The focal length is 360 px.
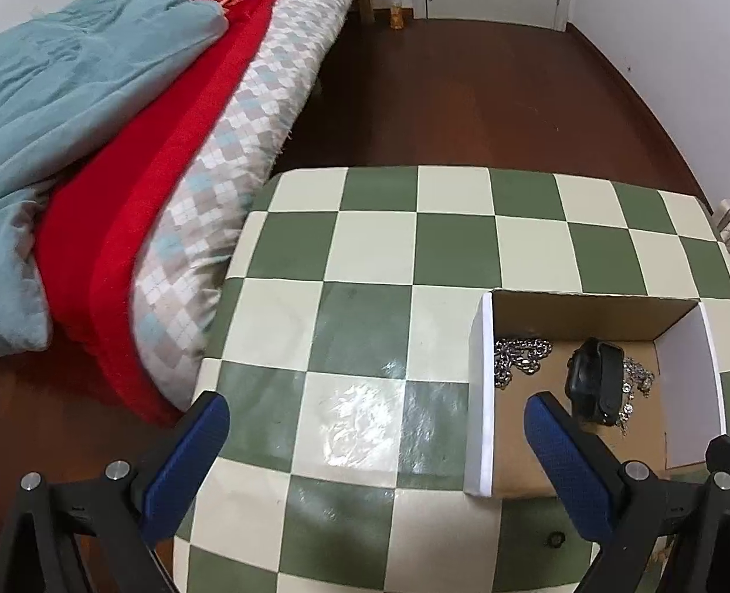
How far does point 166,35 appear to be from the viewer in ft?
1.45

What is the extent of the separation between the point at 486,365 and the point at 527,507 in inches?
4.72

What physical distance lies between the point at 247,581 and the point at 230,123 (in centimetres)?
51.5

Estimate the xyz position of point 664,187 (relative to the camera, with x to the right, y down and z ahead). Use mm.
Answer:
(1014, -367, 865)

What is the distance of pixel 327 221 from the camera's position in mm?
337

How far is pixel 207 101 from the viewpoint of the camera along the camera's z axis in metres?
0.43

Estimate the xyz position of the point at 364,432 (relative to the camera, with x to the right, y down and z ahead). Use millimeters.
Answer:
(-1, 96, 242)

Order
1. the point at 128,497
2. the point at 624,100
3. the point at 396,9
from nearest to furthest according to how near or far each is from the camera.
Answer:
the point at 128,497 < the point at 624,100 < the point at 396,9

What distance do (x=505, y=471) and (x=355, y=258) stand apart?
212 mm

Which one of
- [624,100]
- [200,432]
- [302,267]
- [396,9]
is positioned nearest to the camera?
[200,432]

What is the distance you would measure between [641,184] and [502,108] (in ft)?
1.83

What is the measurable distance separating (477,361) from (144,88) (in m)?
0.60

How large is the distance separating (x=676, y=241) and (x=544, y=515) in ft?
1.03

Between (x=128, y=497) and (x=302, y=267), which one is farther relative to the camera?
(x=302, y=267)

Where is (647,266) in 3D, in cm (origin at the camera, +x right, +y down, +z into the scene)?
(27.4, -2.7, 27.1)

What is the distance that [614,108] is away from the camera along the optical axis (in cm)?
108.0

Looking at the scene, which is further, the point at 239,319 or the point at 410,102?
the point at 410,102

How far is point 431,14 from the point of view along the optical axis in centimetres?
158.3

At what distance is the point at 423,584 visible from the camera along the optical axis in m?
0.18

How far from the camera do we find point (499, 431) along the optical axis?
228 millimetres

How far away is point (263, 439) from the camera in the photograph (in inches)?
9.70

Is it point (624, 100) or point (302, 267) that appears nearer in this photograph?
point (302, 267)

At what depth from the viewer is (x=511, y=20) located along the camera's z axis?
4.973 ft
